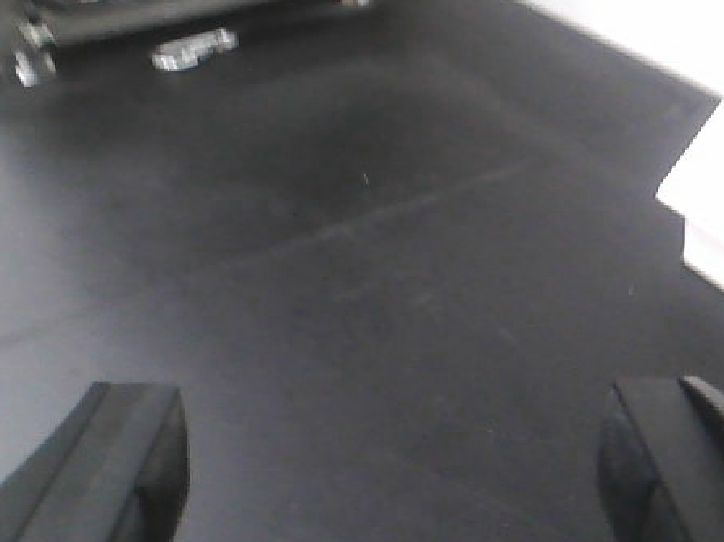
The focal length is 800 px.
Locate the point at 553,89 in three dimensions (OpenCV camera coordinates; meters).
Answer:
(0.179, -0.170, 0.730)

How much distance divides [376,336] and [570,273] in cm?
13.9

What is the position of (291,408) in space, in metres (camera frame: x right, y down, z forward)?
(-0.038, 0.075, 0.442)

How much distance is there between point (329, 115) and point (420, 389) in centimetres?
34.2

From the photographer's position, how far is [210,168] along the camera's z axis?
649 millimetres

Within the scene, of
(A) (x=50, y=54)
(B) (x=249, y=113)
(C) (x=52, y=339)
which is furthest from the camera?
(A) (x=50, y=54)

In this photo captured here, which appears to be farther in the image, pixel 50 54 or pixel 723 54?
pixel 50 54

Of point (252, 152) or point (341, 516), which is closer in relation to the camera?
point (341, 516)

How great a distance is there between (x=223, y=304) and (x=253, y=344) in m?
0.04

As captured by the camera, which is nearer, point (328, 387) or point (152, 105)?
point (328, 387)

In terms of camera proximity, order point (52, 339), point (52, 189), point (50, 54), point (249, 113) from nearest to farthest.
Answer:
point (52, 339), point (52, 189), point (249, 113), point (50, 54)

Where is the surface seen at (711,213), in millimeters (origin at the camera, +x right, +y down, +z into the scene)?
(206, -34, 461)

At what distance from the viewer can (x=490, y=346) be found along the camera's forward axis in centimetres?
47.2

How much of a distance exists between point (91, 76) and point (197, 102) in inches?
5.20

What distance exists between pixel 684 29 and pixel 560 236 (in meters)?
0.30

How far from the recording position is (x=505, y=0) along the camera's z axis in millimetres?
913

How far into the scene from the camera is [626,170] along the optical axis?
616mm

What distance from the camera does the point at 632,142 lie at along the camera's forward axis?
64.8cm

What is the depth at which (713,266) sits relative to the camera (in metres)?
0.50

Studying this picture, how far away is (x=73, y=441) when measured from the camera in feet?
0.32

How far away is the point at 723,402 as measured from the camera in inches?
3.97

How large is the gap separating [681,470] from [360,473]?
32.6 cm

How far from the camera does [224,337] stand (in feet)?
1.60
